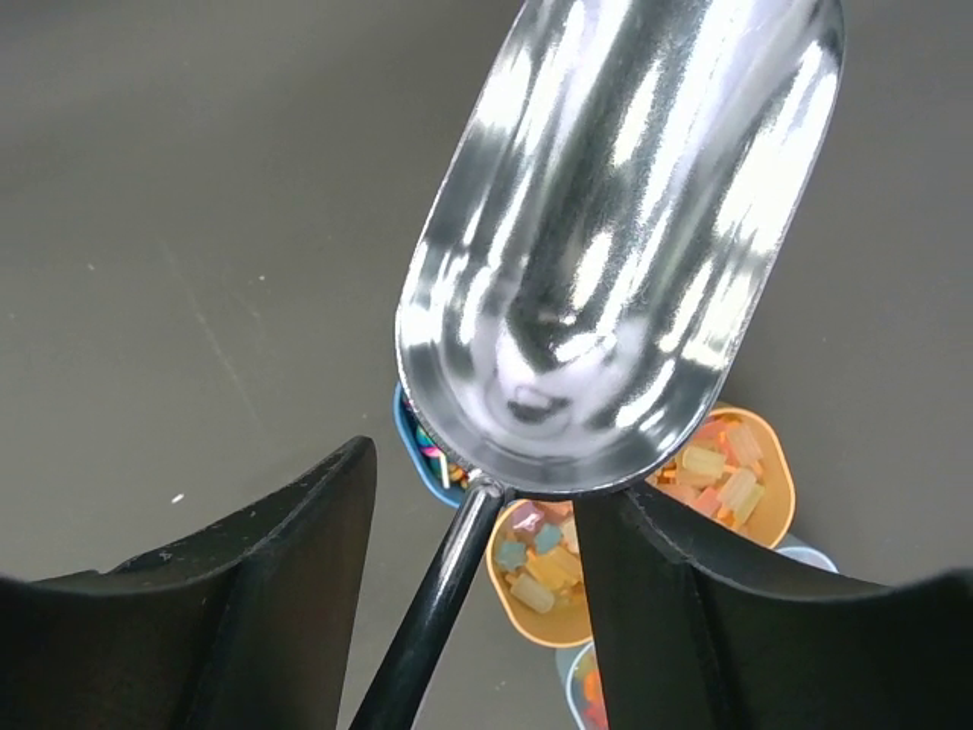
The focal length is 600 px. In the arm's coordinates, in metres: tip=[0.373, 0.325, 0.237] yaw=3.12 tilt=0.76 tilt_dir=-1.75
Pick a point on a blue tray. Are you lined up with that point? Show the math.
Blue tray: at (406, 434)
Spot straight below the gripper: (471, 451)
Offset right in the image ≈ -0.010 m
Offset up in the image ≈ -0.039 m, after correcting for the viewing angle (in raw pixels, the point is above the landing spot)
Image right, in the arm's axes = (cos(yaw), sin(yaw)) = (cos(3.12), sin(3.12)) = (-1.000, 0.022)
Image up, in the arm's axes = (-sin(yaw), cos(yaw)) = (-0.022, -1.000)
Move = offset right × image right + offset up × image up = -0.010 × (-1.000, 0.022) + (-0.039) × (-0.022, -1.000) = (0.011, 0.039) m
Goal = tip + move = (0.373, 0.325) + (0.011, 0.039) = (0.384, 0.364) m
Distance to move = √(0.011² + 0.039²) = 0.041 m
Lined up (within 0.02 m)? 0.041 ≥ 0.02, so no
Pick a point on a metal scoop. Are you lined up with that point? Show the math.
Metal scoop: at (619, 193)
Spot straight below the gripper: (471, 451)
Offset right in the image ≈ 0.019 m
Offset up in the image ≈ 0.056 m
Image right, in the arm's axes = (cos(yaw), sin(yaw)) = (cos(3.12), sin(3.12)) = (-1.000, 0.022)
Image up, in the arm's axes = (-sin(yaw), cos(yaw)) = (-0.022, -1.000)
Move = offset right × image right + offset up × image up = 0.019 × (-1.000, 0.022) + 0.056 × (-0.022, -1.000) = (-0.020, -0.056) m
Goal = tip + move = (0.373, 0.325) + (-0.020, -0.056) = (0.353, 0.269) m
Distance to move = √((-0.020)² + (-0.056)²) = 0.059 m
Lined up (within 0.02 m)? 0.059 ≥ 0.02, so no
